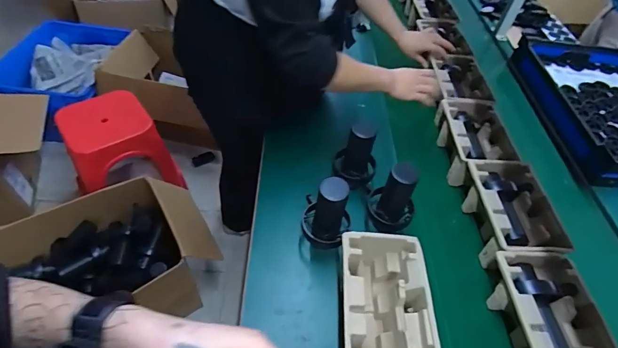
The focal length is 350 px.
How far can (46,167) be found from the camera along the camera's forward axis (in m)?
1.678

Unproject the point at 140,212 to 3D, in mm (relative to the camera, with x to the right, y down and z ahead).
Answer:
(-585, 133, 1224)

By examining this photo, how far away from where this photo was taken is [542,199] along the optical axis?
2.440ft

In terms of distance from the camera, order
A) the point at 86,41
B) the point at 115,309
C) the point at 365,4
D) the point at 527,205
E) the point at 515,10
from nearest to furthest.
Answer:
1. the point at 115,309
2. the point at 527,205
3. the point at 365,4
4. the point at 515,10
5. the point at 86,41

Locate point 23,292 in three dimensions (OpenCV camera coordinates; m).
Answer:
(-0.264, 0.109, 0.326)

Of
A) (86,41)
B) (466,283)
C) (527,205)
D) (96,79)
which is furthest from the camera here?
(86,41)

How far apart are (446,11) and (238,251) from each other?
4.040ft

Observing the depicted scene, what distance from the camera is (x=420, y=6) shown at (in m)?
1.305

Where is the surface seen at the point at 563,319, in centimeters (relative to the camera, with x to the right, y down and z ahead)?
(43.8, 25.1, 60.8)

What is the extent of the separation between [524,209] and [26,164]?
2.058 m

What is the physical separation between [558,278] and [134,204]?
4.043 ft

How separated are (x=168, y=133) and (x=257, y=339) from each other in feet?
5.345

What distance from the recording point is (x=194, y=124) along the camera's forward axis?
5.328ft

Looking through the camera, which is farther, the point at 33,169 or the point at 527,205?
the point at 33,169

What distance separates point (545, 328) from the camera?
56.2cm

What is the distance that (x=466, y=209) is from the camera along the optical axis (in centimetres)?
81.6

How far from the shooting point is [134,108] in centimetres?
128.1

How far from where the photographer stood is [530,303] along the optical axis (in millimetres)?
586

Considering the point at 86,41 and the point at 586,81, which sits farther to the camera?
the point at 86,41

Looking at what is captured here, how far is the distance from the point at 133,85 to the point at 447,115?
132.0 cm

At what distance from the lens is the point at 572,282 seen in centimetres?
62.2

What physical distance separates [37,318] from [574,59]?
5.424 ft

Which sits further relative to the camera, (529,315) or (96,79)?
(96,79)
